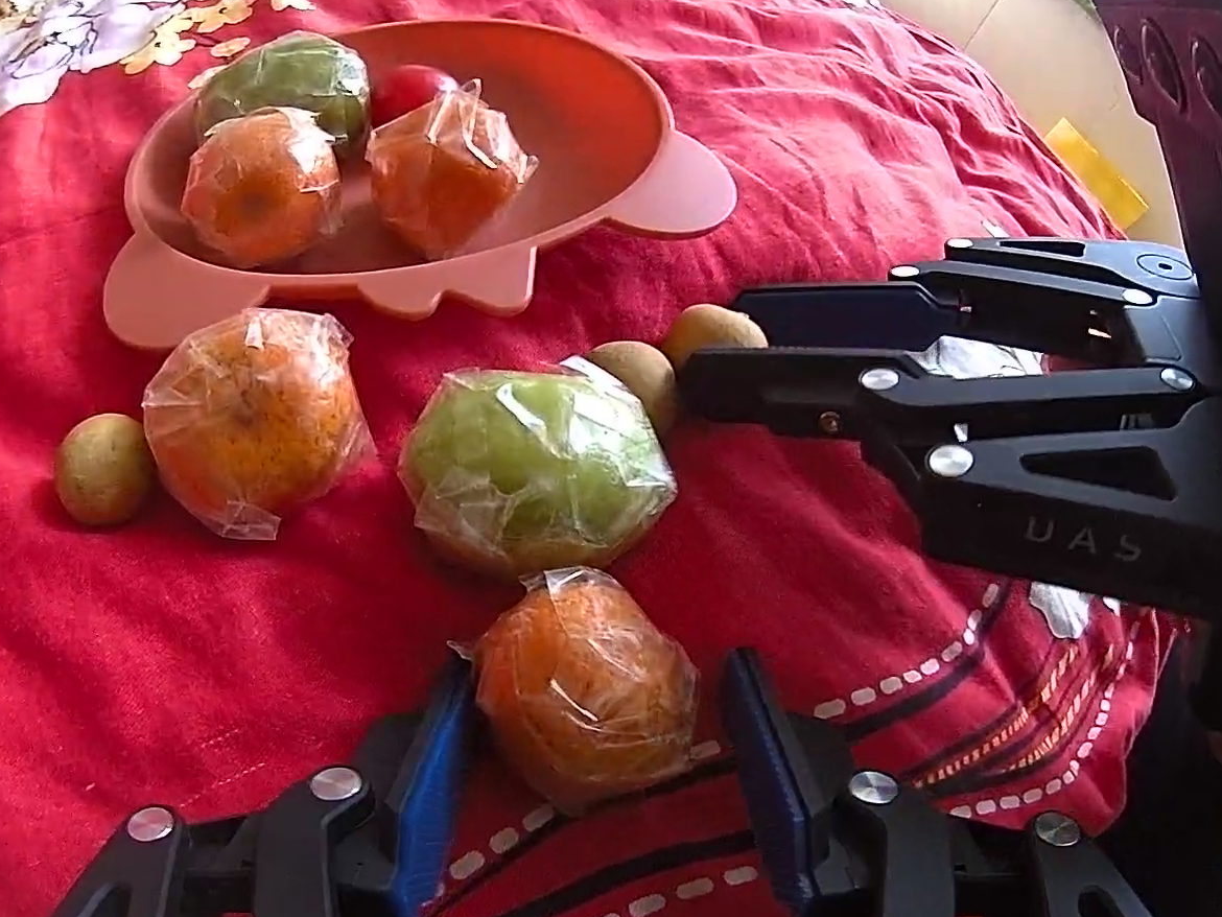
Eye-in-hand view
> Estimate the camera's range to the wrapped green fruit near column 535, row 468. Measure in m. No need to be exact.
It's roughly 0.11 m from the lens.
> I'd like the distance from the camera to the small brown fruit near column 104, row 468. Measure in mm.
The depth is 95 mm.
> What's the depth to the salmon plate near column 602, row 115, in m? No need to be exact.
I'd say 0.17 m.
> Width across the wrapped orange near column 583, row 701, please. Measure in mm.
About 38 mm, judging by the image.
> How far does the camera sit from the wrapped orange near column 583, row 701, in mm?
I'd say 93 mm.
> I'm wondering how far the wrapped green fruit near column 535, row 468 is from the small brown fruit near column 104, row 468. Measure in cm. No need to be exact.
8 cm or so.
